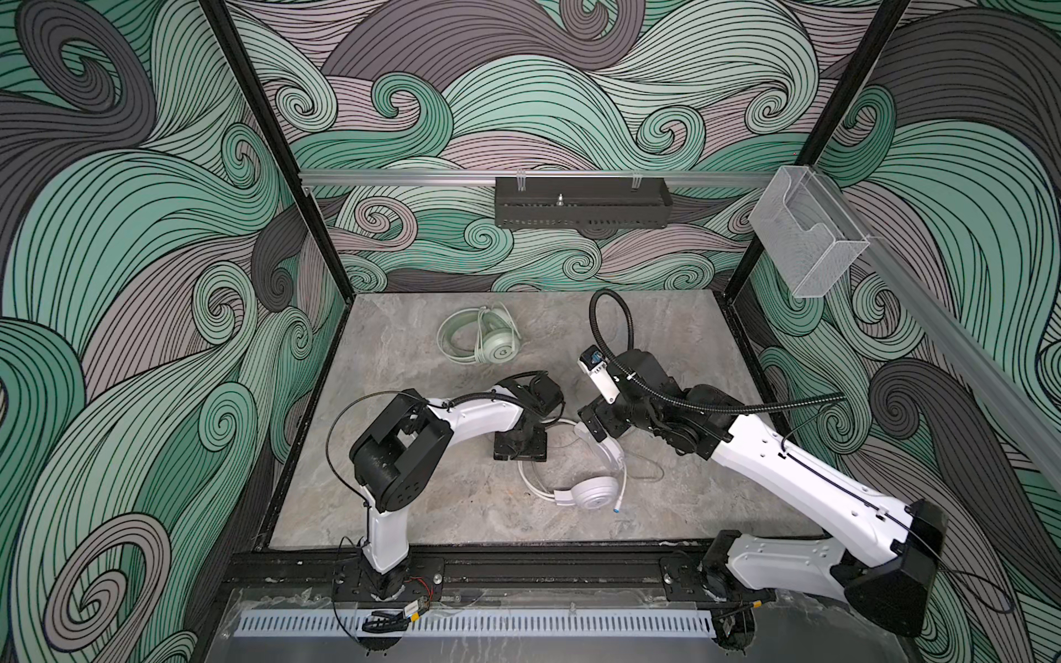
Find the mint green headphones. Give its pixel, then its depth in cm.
(483, 335), 103.6 cm
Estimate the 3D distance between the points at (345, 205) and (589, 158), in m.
0.642
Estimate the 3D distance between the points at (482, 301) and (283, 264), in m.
0.535
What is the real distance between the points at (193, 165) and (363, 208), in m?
0.401
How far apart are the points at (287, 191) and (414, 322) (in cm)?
45.1
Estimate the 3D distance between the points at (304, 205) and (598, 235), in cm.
78.1
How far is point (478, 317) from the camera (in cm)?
108.4
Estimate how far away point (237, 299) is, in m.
0.804
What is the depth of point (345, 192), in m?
1.032
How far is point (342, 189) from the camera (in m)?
1.023
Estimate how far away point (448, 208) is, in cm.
107.6
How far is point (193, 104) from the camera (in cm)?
69.5
